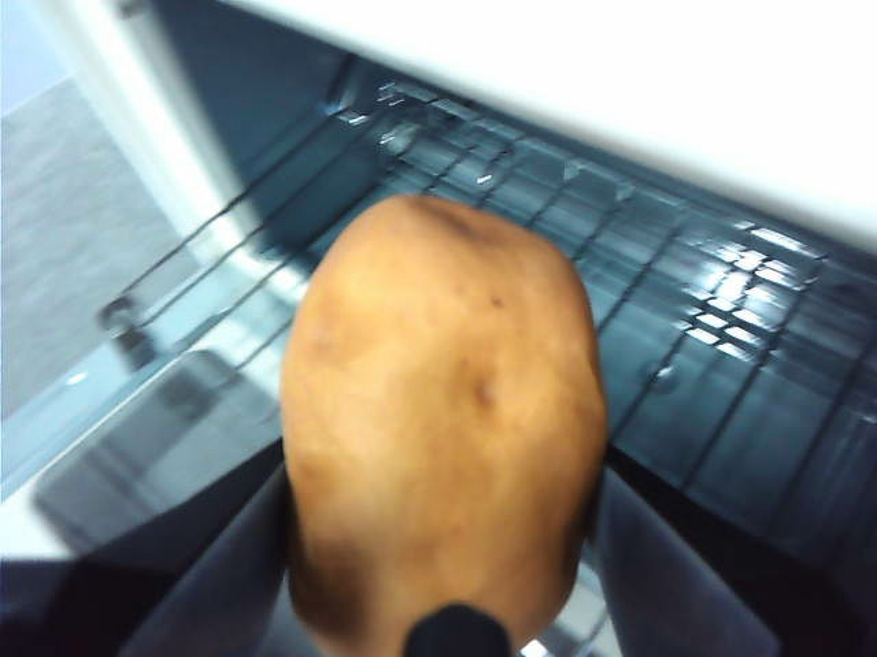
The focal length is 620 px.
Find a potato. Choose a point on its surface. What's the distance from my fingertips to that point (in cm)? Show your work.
Where the fingertips would meet: at (448, 445), depth ≈ 13.4 cm
Potato: at (447, 426), depth ≈ 9.0 cm
Forward = object depth - fingertip depth = 9.0 - 13.4 = -4.4 cm
Right of the fingertips ≈ 0.0 cm
Down from the fingertips ≈ -1.1 cm
Total distance = sqrt(forward^2 + right^2 + down^2) = sqrt((-4.4)^2 + 0.0^2 + (-1.1)^2) = 4.5 cm
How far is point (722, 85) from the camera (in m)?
0.08
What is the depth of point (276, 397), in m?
0.30
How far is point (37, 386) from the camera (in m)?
0.32
